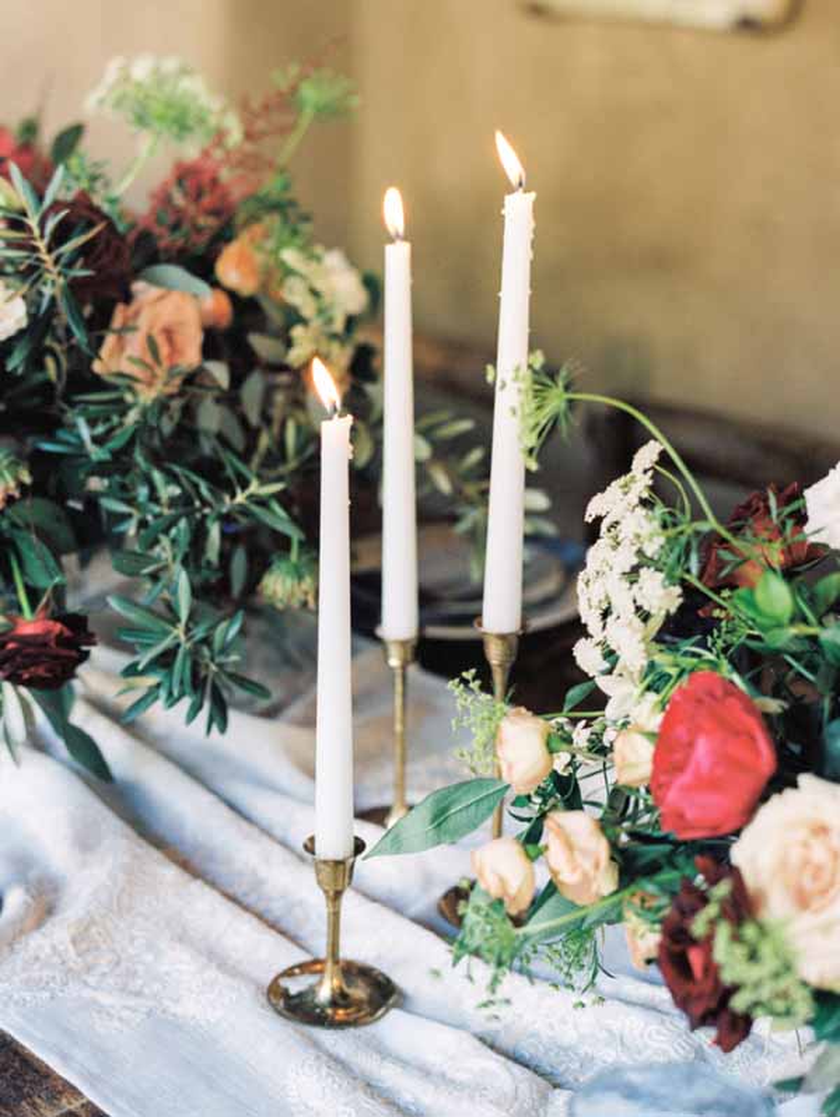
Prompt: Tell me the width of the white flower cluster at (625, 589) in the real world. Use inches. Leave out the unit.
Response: 2.0

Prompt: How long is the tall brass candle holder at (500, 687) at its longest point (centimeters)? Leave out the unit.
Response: 17.7

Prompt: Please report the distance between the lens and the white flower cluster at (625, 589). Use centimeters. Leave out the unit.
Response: 112.2

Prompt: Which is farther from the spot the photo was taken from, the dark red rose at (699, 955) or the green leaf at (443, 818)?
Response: green leaf

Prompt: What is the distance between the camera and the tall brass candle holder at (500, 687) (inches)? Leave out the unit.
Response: 55.2

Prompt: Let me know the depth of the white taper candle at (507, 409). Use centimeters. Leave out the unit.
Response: 129.6

